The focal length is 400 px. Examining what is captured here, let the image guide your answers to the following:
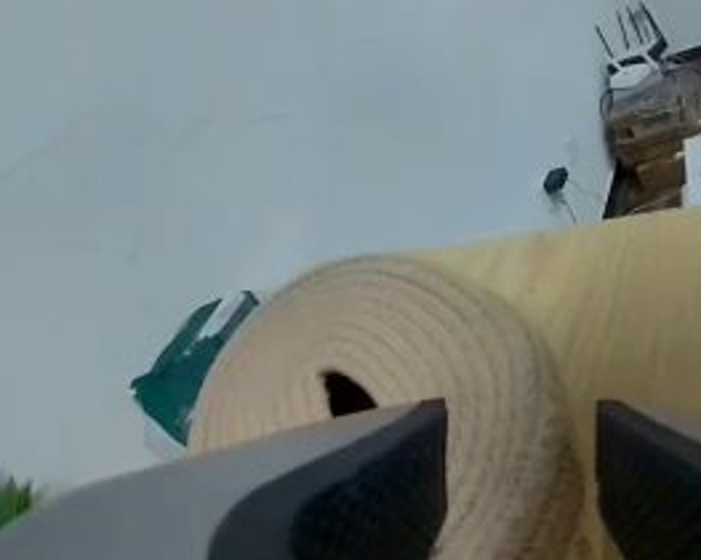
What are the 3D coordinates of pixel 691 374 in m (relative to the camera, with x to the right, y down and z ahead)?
(0.146, 0.052, 0.137)

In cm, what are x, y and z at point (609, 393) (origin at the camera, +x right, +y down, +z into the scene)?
(11.9, 6.1, 16.7)

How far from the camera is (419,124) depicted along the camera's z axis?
2.427 ft

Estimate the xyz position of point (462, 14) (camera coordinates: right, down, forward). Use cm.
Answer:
(22.9, -65.1, 83.6)

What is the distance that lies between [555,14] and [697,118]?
0.710m

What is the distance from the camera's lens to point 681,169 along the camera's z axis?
1.091 m

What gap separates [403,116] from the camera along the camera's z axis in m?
0.718

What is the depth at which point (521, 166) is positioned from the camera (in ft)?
3.063

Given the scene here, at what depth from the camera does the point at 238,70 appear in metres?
0.546

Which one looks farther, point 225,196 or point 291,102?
point 291,102

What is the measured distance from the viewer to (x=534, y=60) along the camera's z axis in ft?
3.374

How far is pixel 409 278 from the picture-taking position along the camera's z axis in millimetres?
209

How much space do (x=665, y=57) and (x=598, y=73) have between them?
1.083 ft

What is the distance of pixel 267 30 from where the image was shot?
1.868 ft

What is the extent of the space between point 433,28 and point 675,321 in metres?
0.846

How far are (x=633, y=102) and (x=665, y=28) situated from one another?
3.978ft

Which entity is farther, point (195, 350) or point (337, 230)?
point (337, 230)

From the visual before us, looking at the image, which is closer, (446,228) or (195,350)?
(195,350)

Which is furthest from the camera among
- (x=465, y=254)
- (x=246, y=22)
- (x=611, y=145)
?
(x=611, y=145)

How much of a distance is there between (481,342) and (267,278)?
0.434 m

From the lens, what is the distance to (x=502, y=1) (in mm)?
949

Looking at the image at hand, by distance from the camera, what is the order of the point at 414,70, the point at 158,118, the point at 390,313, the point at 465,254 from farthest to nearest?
the point at 414,70
the point at 158,118
the point at 465,254
the point at 390,313

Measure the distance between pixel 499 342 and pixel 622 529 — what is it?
9.0cm
